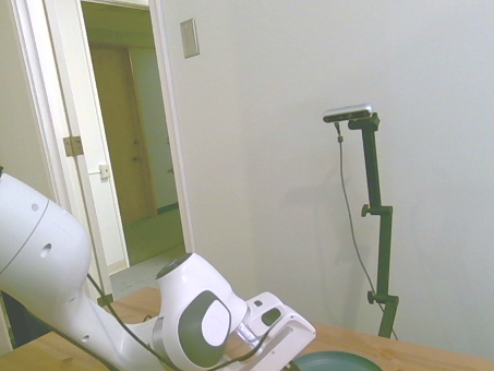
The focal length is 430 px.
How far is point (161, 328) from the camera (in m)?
0.568
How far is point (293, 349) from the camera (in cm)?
69.6
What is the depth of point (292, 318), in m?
0.680
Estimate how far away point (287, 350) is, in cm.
69.3
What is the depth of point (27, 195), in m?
0.451
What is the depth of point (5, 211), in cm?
42.5
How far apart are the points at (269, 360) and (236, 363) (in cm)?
5.6
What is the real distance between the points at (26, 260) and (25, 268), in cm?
1.0
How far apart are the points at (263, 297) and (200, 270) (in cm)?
14.1
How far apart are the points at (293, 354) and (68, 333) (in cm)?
35.4
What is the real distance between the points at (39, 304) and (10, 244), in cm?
8.7
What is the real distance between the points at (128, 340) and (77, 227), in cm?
20.7
